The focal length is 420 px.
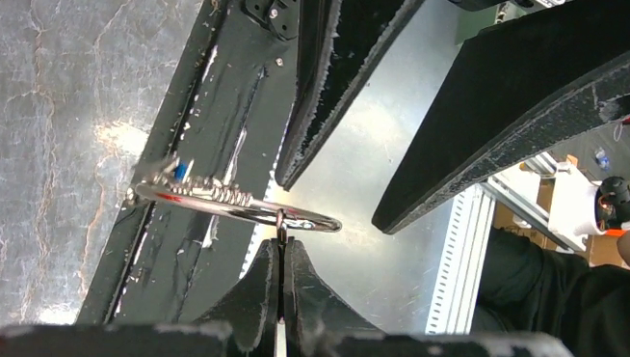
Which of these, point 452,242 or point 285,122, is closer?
point 285,122

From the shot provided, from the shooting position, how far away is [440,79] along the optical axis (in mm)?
694

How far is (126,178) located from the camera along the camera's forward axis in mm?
380

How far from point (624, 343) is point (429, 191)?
94.9 centimetres

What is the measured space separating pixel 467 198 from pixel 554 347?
741 mm

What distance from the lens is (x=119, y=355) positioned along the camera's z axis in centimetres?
3.0

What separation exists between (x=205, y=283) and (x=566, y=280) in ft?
2.88

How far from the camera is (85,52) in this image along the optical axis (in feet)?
1.19

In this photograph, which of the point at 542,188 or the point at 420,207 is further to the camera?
the point at 542,188

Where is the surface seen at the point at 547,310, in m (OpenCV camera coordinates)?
(0.506, 0.288, 0.927)

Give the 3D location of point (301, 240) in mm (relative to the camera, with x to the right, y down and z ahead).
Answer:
(-17, 76, 507)

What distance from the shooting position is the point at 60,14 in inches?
13.77

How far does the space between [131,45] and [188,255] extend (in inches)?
8.30

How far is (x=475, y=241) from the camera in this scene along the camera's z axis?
74.4 centimetres

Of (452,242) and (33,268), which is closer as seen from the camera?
(33,268)

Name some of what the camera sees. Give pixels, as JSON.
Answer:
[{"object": "keyring", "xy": [239, 208]}]

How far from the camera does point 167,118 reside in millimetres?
409

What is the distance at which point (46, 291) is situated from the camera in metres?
0.34
